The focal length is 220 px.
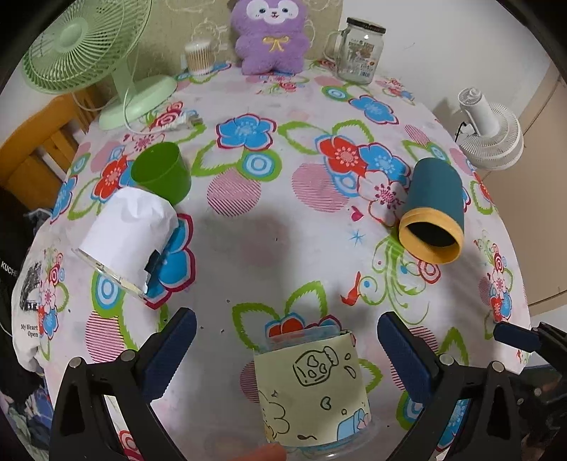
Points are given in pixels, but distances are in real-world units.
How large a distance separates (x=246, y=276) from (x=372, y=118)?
0.967ft

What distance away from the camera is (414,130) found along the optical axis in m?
0.277

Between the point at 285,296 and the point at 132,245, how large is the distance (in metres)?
0.121

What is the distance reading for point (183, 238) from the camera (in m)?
0.182

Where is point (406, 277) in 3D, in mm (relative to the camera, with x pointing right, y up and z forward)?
(113, -28, 180)

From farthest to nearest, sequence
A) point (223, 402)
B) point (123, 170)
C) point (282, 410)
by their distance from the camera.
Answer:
point (123, 170)
point (223, 402)
point (282, 410)

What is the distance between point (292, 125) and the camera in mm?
248

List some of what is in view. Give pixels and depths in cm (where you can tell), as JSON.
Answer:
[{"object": "white paper-wrapped cup", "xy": [127, 234], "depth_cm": 12.0}, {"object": "white fan", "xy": [490, 135]}, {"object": "purple plush", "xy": [270, 35]}, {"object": "wooden chair", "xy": [31, 149]}, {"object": "pale cartoon label", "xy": [312, 390], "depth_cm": 9.0}, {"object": "green cup", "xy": [161, 174]}]

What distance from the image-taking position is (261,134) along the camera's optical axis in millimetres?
237

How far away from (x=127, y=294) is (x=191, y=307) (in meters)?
0.069

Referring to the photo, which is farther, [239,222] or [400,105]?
[400,105]

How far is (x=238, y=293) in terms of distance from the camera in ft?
0.550

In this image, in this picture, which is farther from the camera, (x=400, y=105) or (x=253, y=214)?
(x=400, y=105)

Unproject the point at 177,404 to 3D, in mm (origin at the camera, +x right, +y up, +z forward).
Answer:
(-88, -129, 127)

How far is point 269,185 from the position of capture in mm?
208

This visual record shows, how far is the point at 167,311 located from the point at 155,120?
289 mm

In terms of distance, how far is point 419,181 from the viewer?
0.177m

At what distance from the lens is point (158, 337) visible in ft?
0.260
